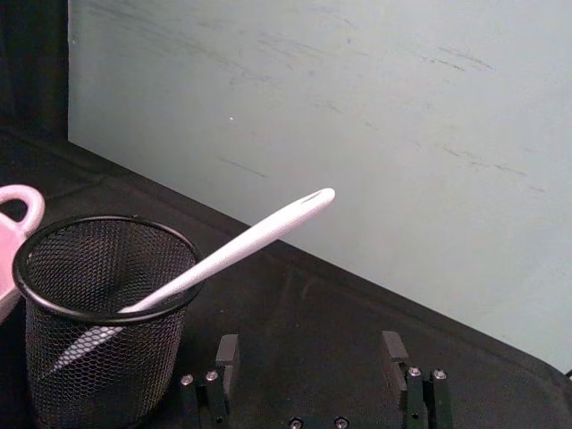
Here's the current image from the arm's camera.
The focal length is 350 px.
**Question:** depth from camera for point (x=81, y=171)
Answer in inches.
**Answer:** approx. 17.3 in

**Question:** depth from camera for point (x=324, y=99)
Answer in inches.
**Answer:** approx. 26.5 in

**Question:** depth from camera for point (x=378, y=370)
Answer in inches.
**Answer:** approx. 12.4 in

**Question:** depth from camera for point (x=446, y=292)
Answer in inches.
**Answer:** approx. 29.2 in

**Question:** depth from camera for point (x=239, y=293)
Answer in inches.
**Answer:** approx. 13.6 in

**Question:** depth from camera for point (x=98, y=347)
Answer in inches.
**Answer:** approx. 6.3 in

